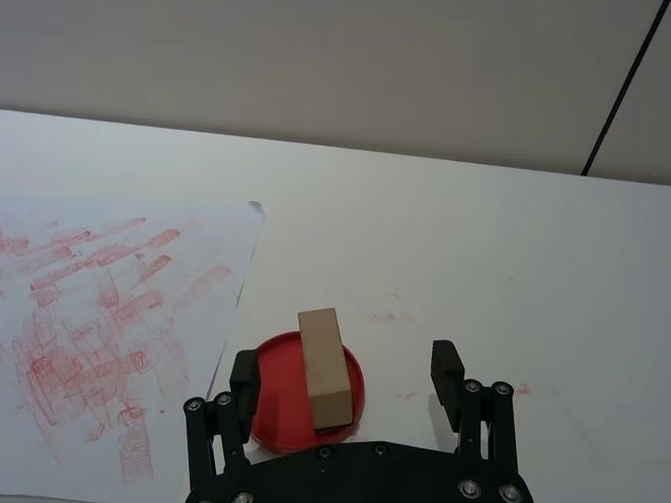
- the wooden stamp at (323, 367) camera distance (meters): 0.179
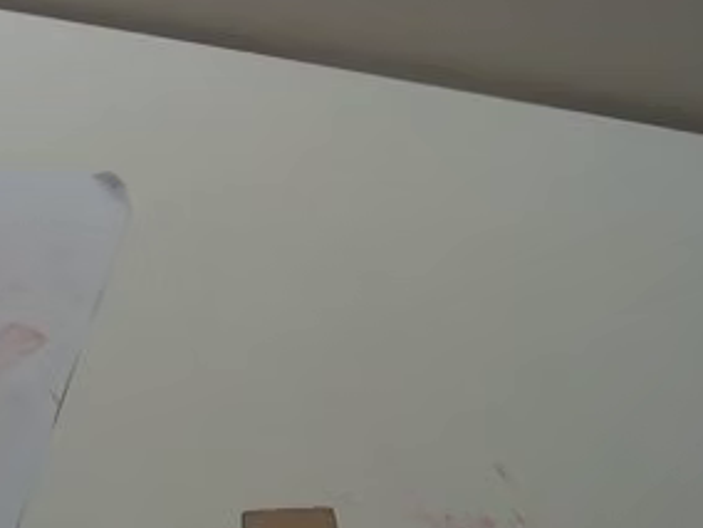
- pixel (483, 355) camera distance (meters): 0.271
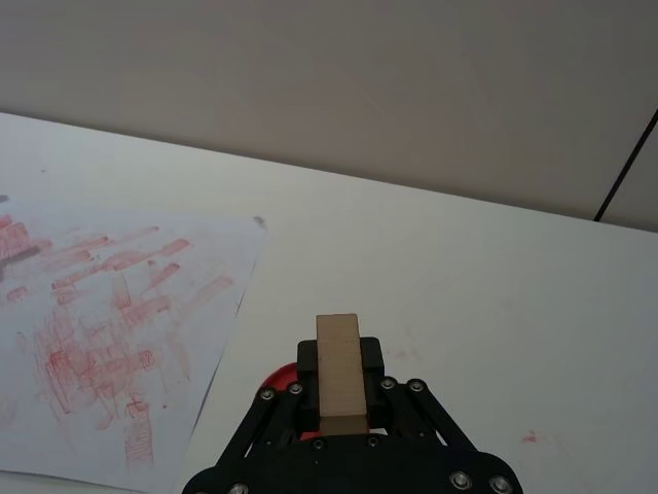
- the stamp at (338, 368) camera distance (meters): 0.149
